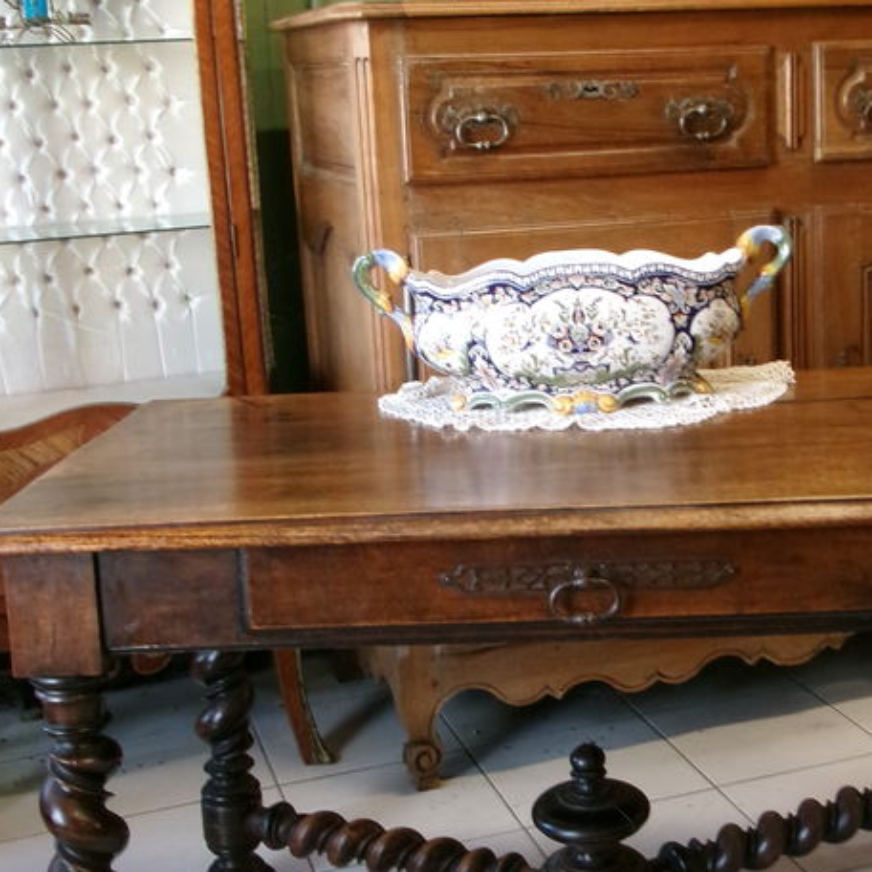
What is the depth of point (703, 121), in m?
2.517
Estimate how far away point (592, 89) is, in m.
2.460
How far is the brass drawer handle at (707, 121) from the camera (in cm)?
253.3
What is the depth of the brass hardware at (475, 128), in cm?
242.3
